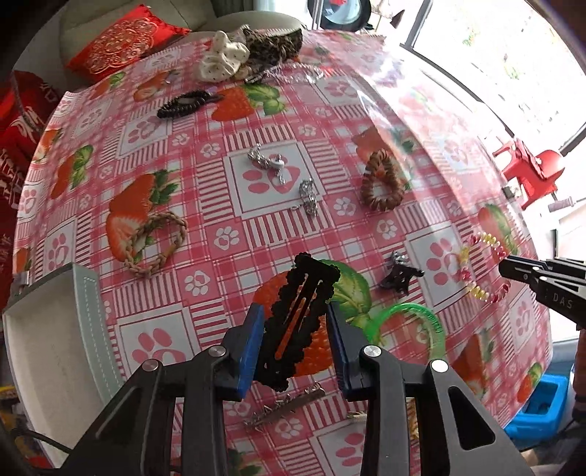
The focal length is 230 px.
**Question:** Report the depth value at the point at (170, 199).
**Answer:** approximately 172 millimeters

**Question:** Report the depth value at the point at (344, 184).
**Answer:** approximately 192 millimeters

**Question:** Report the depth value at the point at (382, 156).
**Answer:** approximately 181 millimeters

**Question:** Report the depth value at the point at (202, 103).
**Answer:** approximately 208 millimeters

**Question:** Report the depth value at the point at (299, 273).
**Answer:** approximately 125 millimeters

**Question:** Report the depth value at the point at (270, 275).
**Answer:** approximately 162 millimeters

